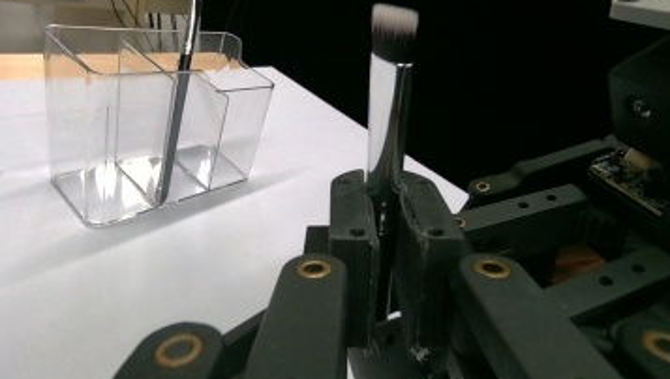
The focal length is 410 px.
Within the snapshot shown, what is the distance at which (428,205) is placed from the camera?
8.9cm

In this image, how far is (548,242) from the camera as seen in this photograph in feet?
0.47

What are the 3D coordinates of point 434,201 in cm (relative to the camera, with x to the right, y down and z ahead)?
(2.2, 0.3, 9.0)

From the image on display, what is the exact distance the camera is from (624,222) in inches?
5.26

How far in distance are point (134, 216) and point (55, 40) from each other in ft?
0.36

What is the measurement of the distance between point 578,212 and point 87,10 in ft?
5.98

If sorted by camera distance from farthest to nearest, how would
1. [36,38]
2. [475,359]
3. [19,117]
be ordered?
[36,38]
[19,117]
[475,359]

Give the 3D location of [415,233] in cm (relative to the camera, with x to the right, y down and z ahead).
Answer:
(1.6, 0.9, 8.1)

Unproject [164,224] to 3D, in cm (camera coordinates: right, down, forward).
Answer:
(-11.2, 2.3, 26.7)

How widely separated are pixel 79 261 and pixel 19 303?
3.4cm

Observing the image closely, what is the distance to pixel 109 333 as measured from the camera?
198 millimetres

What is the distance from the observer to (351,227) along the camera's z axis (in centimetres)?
8.2

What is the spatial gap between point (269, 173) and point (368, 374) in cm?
25.4

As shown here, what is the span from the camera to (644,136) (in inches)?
5.28

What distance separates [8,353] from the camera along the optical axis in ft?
0.58

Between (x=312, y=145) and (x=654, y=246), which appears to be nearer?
(x=654, y=246)

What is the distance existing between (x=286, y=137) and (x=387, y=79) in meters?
0.34

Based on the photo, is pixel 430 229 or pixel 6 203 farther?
pixel 6 203

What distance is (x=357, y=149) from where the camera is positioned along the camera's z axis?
450mm

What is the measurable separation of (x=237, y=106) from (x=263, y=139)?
0.13 m

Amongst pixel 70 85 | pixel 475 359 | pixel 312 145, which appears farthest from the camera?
pixel 312 145

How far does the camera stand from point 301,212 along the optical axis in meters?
0.33

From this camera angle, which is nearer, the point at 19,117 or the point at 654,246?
the point at 654,246
